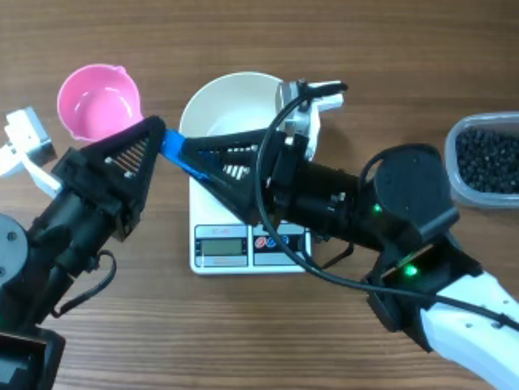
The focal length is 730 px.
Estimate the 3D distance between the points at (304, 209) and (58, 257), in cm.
20.7
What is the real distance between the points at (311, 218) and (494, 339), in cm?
17.8
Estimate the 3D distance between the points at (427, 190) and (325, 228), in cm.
10.9
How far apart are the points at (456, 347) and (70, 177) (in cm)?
33.1
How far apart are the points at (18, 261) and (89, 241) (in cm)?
9.8
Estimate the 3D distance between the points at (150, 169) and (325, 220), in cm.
15.6
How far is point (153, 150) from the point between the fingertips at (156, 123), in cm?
3.0
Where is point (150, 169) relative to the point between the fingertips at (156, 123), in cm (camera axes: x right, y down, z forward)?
-0.3, 4.4, -2.3
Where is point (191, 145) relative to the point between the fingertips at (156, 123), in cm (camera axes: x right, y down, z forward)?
3.3, 2.5, -3.3
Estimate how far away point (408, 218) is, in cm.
53.5
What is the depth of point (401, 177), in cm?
53.9
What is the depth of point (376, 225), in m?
0.575
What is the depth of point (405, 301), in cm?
59.0
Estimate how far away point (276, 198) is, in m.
0.581
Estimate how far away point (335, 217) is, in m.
0.610
